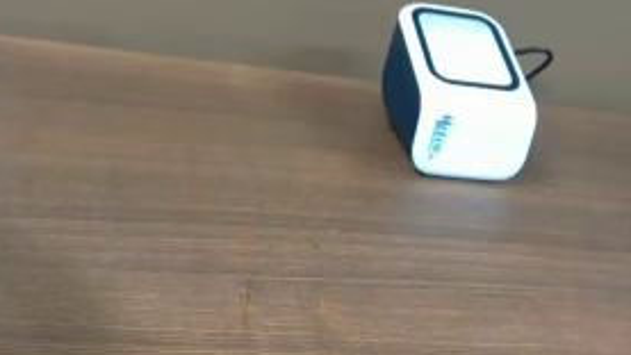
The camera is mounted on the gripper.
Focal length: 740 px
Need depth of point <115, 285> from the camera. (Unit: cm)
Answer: Approx. 36.2 cm
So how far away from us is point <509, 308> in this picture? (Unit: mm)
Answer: Approx. 421 mm
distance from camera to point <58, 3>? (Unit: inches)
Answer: Approx. 23.5 in
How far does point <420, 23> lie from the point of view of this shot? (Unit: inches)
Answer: Approx. 21.8 in
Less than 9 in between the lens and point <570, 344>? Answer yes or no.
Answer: No
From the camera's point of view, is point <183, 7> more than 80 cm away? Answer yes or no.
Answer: No
